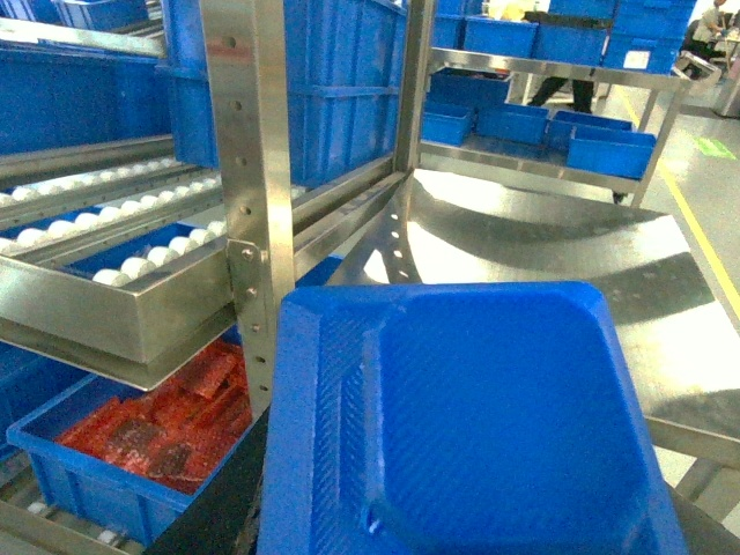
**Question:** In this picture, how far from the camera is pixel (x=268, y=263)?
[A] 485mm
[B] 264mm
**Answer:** [A] 485mm

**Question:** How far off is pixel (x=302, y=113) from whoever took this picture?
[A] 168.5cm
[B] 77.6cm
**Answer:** [B] 77.6cm

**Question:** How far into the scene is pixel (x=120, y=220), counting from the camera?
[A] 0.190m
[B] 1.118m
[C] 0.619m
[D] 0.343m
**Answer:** [C] 0.619m

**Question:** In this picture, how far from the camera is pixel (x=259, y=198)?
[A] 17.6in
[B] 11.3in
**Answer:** [A] 17.6in

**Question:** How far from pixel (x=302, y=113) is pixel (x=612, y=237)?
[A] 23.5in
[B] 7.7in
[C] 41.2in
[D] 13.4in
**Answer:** [A] 23.5in

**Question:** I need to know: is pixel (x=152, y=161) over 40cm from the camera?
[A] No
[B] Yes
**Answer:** [B] Yes

